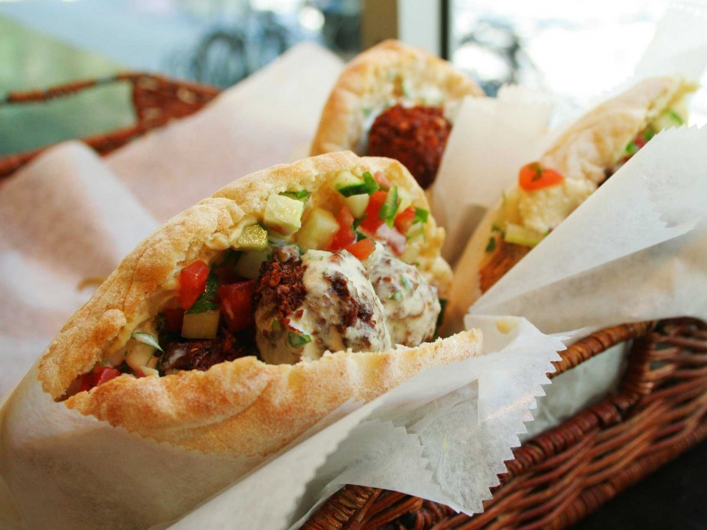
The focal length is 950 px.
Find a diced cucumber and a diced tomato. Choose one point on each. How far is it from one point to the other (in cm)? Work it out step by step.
Diced cucumber: at (317, 229), depth ~ 33.4 cm
Diced tomato: at (192, 283), depth ~ 30.8 cm
Gap in the image plane ~ 4.4 cm
Depth gap = 33.4 - 30.8 = 2.6 cm
Distance = sqrt(gap in the image plane**2 + depth gap**2) = sqrt(4.4**2 + 2.6**2) = 5.1 cm
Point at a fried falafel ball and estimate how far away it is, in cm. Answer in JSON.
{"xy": [317, 308], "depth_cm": 30.4}
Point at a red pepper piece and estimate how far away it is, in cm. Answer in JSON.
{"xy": [238, 304], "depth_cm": 31.8}
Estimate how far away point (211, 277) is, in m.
0.32
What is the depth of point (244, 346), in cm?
32.2
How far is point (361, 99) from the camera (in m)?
0.47
